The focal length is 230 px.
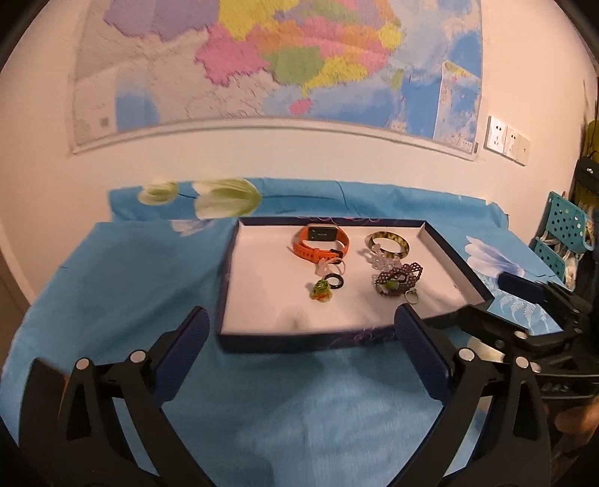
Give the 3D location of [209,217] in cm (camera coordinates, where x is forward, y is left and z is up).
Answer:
(39.3, 16.6, 4.4)

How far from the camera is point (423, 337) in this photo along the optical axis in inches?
3.08

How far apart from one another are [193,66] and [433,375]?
459mm

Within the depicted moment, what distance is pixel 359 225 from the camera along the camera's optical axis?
33.1 cm

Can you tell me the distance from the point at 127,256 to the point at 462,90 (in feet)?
2.244

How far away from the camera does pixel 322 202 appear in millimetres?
408

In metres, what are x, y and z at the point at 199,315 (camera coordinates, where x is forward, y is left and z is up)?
(0.096, 0.047, -0.034)

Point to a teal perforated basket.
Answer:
(565, 225)

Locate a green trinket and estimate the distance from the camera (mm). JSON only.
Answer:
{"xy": [321, 291], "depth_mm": 227}

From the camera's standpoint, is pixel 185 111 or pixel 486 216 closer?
pixel 185 111

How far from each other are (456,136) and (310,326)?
489 mm

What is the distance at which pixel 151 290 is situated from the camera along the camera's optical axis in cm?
21.2

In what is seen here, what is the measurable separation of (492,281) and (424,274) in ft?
0.451

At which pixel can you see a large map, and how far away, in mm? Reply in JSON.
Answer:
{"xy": [262, 67], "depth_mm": 291}

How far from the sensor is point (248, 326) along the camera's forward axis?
0.195m

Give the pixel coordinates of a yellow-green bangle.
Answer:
[388,244]

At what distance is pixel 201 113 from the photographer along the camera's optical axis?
0.320m

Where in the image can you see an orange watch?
(320, 244)

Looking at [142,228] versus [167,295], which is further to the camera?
[142,228]

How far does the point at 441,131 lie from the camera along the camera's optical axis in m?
0.376

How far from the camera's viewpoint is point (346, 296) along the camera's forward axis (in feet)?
0.776

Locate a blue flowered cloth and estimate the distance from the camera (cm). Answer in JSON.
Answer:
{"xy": [112, 281], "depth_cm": 20.9}

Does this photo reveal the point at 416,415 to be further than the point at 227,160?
No
